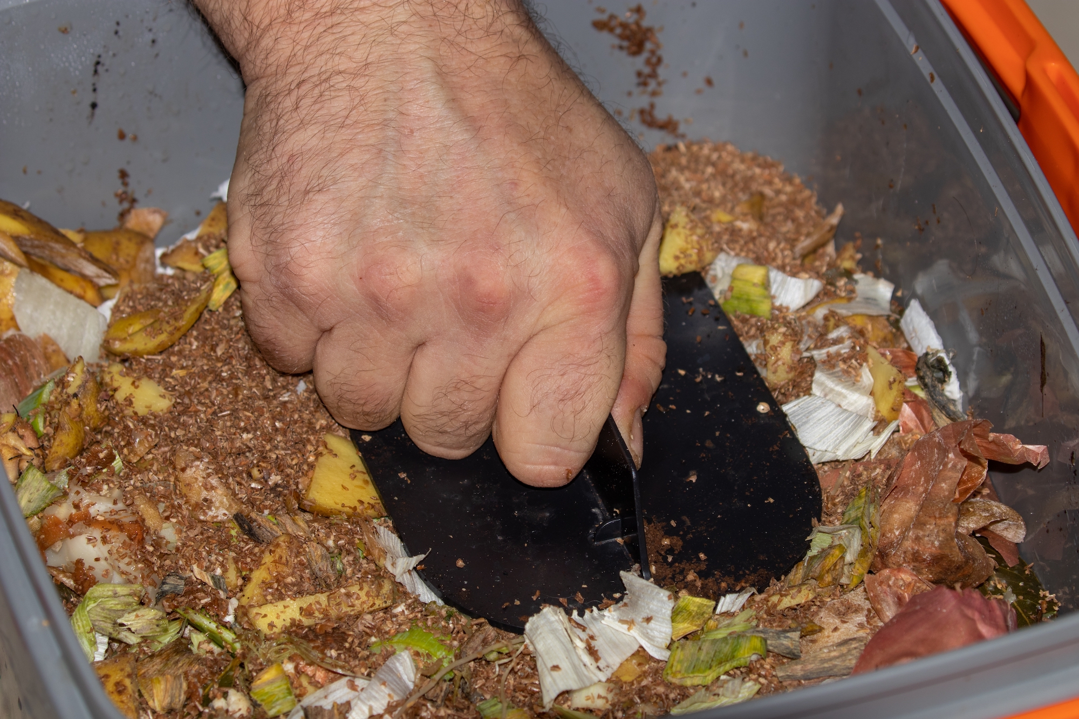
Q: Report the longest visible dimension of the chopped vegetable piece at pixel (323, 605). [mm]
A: ~35 mm
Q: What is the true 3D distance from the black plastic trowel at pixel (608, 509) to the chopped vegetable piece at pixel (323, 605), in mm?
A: ~74 mm
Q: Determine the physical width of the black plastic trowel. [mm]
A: ~102 mm
